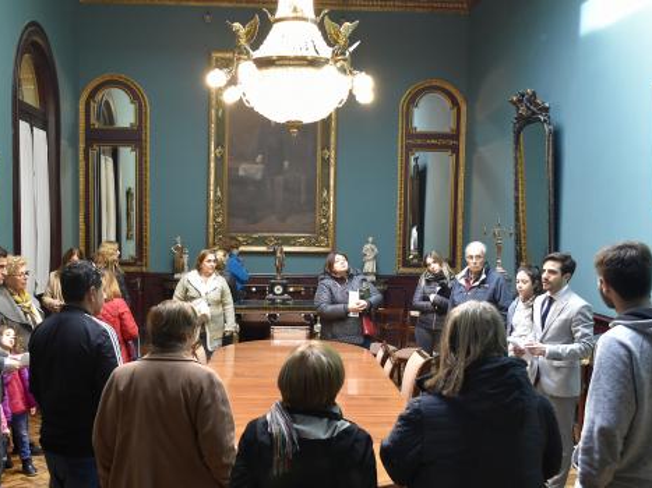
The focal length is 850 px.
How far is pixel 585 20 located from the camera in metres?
7.48

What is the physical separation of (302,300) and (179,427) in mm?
7911

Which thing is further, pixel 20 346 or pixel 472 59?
pixel 472 59

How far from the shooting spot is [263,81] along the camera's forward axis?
563 cm

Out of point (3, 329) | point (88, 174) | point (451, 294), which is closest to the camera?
point (3, 329)

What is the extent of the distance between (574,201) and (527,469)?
518cm

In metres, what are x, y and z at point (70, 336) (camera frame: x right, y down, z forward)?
(-1.12, 0.41, 3.72)

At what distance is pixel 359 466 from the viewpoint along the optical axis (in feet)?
8.93

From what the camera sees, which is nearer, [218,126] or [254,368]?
[254,368]

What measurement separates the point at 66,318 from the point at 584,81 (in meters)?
5.31

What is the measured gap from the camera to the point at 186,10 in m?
11.4

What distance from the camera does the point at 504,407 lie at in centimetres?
275

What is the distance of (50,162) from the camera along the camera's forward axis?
986 centimetres

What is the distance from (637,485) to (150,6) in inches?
393

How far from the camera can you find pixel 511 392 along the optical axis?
9.06 ft

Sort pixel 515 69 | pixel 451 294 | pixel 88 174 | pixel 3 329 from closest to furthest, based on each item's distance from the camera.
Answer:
pixel 3 329 < pixel 451 294 < pixel 515 69 < pixel 88 174

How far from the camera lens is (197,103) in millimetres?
11471

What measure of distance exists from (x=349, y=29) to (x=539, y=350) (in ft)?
8.64

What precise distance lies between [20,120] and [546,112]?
5184mm

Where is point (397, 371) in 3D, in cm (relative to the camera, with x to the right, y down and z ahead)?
(55, 100, 670)

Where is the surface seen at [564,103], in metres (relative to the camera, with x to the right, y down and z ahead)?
(2.19, -1.29, 7.93)

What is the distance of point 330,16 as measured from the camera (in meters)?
11.8

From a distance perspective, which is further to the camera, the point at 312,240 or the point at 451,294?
the point at 312,240
